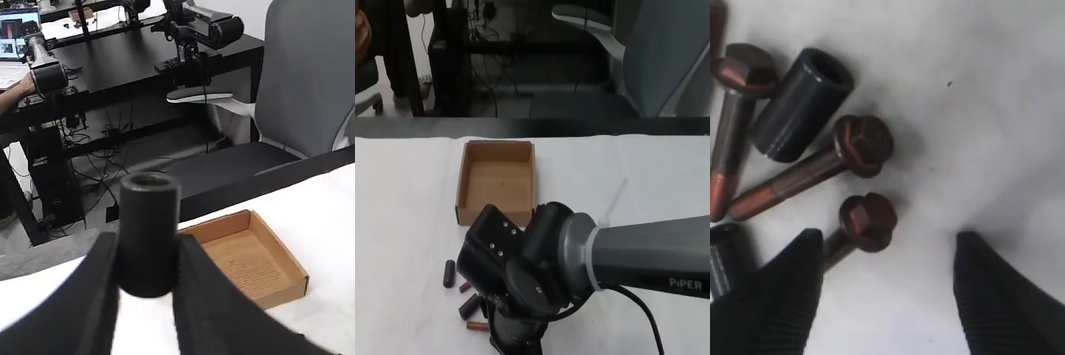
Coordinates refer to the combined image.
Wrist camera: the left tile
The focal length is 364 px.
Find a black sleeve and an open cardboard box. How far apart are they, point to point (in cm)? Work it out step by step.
Black sleeve: pixel (148, 223), depth ≈ 10.2 cm
Open cardboard box: pixel (282, 259), depth ≈ 54.4 cm
Gap in the image plane ≈ 24.2 cm
Depth gap = 54.4 - 10.2 = 44.2 cm
Straight-line distance = √(gap in the image plane² + depth gap²) = √(24.2² + 44.2²) = 50.4 cm
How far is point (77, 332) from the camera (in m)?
0.065
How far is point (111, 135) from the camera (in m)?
2.405
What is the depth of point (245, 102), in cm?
147.2
